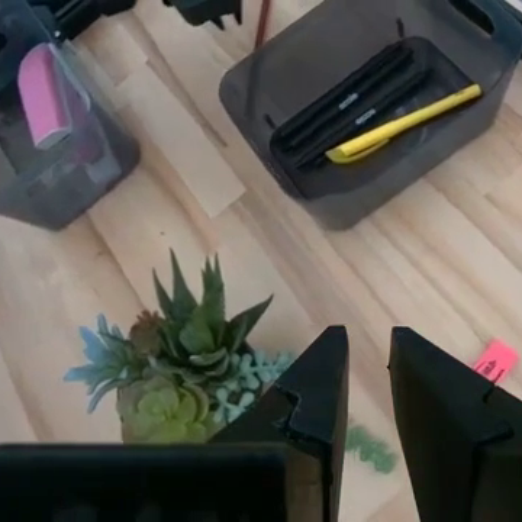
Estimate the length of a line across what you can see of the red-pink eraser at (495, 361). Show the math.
True size ~ 2.4 cm
Endpoints: (481, 352), (511, 372)
Size in pixels = sqrt((511 - 481)**2 + (372 - 352)**2) = 36 px
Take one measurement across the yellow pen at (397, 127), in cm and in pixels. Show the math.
True size ~ 13.7 cm
Endpoints: (331, 161), (479, 87)
Size in pixels = sqrt((479 - 331)**2 + (161 - 87)**2) = 165 px
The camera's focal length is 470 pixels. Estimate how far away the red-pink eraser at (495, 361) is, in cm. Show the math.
Depth = focal length * true size / size in pixels = 470 * 2.4 / 36 = 31.3 cm
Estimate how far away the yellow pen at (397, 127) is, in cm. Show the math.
Depth = focal length * true size / size in pixels = 470 * 13.7 / 165 = 39.0 cm
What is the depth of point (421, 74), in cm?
41.3
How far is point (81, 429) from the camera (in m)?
0.392
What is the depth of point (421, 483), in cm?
8.4
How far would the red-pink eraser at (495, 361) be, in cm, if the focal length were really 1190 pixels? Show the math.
Depth = focal length * true size / size in pixels = 1190 * 2.4 / 36 = 79.3 cm
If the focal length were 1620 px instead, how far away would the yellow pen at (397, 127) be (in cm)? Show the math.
Depth = focal length * true size / size in pixels = 1620 * 13.7 / 165 = 134.5 cm
